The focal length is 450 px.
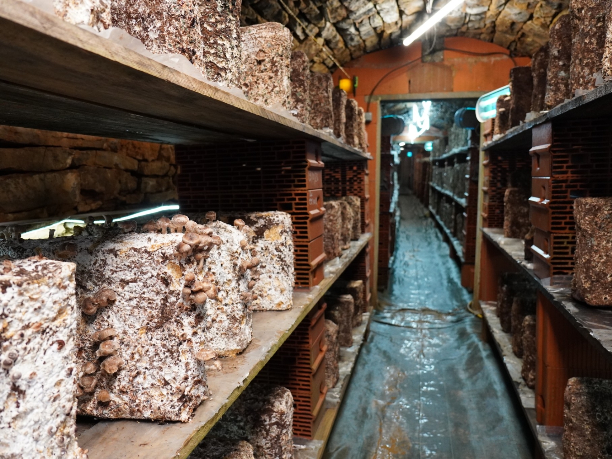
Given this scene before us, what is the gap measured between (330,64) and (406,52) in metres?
1.03

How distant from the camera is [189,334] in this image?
3.83 ft

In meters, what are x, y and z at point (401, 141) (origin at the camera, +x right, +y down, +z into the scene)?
(2.37, -2.18, 11.17)

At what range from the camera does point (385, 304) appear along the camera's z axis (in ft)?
21.2

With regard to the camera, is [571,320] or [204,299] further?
[571,320]

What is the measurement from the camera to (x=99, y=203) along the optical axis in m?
2.38

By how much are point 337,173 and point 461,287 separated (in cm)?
319

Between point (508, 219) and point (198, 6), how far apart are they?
11.9ft

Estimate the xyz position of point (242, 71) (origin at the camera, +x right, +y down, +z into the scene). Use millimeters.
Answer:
(-287, -720, 2044)

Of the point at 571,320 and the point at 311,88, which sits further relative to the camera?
the point at 311,88

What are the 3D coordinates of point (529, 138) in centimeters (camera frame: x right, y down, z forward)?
(166, -68, 336)

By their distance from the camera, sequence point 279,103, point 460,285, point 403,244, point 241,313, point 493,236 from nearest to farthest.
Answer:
1. point 241,313
2. point 279,103
3. point 493,236
4. point 460,285
5. point 403,244

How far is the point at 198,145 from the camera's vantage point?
2.42 m

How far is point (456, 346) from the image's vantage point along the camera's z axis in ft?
16.2

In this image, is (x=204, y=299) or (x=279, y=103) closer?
(x=204, y=299)

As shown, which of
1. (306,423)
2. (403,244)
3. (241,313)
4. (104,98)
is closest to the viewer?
(104,98)

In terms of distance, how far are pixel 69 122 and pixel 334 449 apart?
2660 mm

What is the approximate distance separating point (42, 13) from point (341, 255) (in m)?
3.27

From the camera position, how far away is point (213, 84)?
1.23 metres

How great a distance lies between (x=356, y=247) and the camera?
4341mm

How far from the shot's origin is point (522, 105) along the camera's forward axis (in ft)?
11.3

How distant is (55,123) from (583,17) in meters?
2.18

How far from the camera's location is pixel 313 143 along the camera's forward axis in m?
2.53
